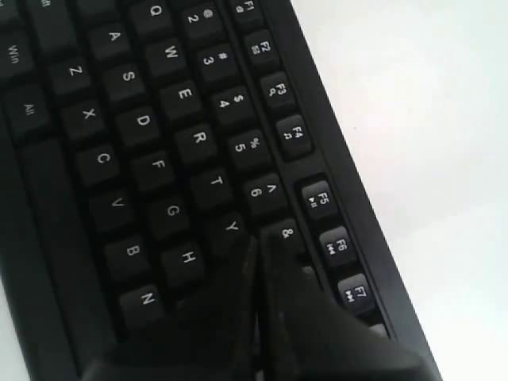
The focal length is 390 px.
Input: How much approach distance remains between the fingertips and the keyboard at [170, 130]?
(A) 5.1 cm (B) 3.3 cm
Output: A
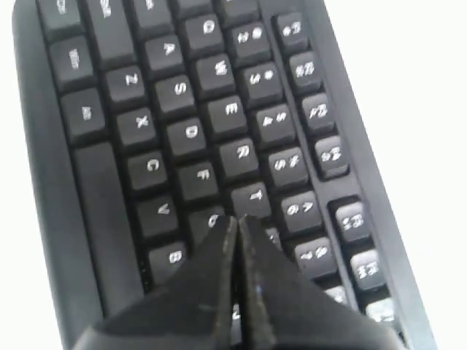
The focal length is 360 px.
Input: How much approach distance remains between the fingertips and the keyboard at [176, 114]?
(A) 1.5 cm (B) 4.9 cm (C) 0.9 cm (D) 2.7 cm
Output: B
